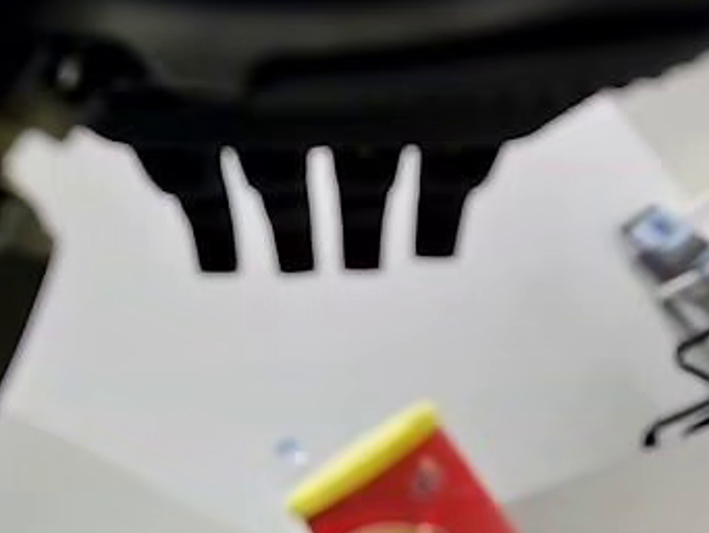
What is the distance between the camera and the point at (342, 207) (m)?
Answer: 0.11 meters
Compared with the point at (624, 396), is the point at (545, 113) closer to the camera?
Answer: yep
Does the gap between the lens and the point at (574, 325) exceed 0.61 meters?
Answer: yep
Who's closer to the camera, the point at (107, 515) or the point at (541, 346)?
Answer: the point at (107, 515)
